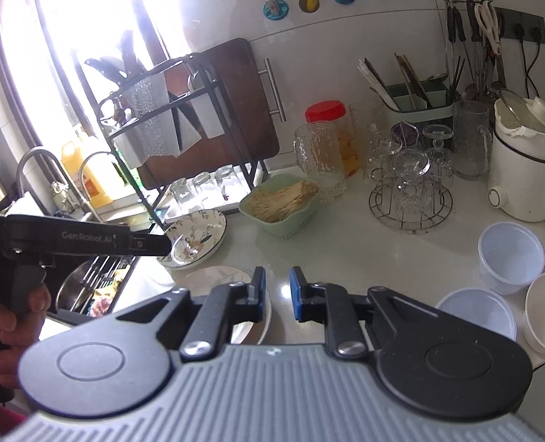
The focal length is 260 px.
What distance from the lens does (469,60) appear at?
15.17 inches

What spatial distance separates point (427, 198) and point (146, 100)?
1.826ft

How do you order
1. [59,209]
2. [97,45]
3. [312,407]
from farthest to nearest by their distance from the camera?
[59,209], [97,45], [312,407]

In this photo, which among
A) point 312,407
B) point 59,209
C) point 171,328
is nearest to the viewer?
point 312,407

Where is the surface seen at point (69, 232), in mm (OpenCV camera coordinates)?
(-117, 9, 117)

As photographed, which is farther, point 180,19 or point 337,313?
point 180,19

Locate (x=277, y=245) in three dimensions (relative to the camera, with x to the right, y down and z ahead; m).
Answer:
(0.009, 0.048, 0.495)

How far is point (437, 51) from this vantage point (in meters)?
0.430

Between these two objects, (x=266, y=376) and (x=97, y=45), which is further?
(x=97, y=45)

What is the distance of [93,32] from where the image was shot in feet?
1.732

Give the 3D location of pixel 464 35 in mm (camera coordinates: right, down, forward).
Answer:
(434, -410, 346)

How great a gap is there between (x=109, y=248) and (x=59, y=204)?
129.1 centimetres

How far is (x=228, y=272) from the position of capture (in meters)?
0.432

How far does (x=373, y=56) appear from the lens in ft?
1.564

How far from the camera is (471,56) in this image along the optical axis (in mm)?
370

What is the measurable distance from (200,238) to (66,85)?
2.884 ft

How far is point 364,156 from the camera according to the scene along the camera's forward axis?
0.561 m

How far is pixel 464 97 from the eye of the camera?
0.428 meters

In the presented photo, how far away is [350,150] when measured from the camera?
0.566m

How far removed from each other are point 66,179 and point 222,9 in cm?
74.7

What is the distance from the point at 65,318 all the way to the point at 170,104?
2.005 ft

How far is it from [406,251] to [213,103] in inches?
17.20

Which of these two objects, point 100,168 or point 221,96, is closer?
point 221,96
